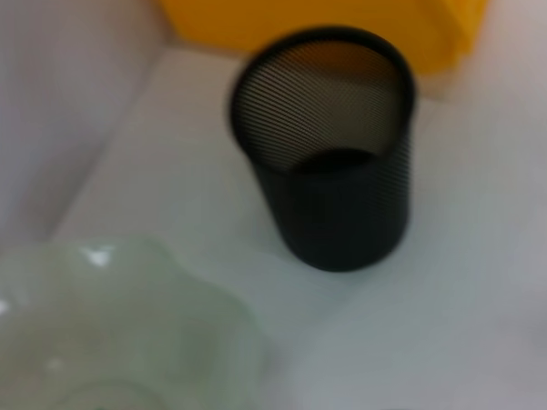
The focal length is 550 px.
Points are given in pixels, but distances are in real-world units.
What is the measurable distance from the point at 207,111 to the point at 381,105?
149 mm

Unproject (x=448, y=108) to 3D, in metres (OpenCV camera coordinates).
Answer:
(0.109, -0.060, 0.350)

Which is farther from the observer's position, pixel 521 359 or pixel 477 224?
pixel 477 224

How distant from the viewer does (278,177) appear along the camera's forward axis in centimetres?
23.3

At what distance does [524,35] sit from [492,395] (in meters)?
0.231

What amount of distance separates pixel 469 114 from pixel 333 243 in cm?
13.3

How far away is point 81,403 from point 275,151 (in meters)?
0.173

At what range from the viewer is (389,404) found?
27.3 centimetres

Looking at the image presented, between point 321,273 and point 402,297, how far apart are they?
0.046 m

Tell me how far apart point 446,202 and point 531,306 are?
7.2cm

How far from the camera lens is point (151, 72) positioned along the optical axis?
1.356 feet

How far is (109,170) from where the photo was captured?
1.236 ft

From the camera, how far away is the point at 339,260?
29.9cm

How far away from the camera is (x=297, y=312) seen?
0.305 metres

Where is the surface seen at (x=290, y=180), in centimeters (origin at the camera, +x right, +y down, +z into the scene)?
(0.7, -1.0, 23.2)

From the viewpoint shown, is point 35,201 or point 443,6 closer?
point 443,6

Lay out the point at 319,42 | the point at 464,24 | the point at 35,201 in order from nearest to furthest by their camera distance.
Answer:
the point at 319,42 < the point at 464,24 < the point at 35,201

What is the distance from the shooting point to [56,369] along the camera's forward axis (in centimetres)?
31.1

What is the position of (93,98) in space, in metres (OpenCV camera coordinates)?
(-0.118, -0.070, 0.365)

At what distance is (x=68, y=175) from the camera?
0.363 metres

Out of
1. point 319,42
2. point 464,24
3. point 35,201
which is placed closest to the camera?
point 319,42

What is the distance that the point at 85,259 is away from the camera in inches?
11.54

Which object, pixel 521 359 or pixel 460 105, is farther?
pixel 460 105
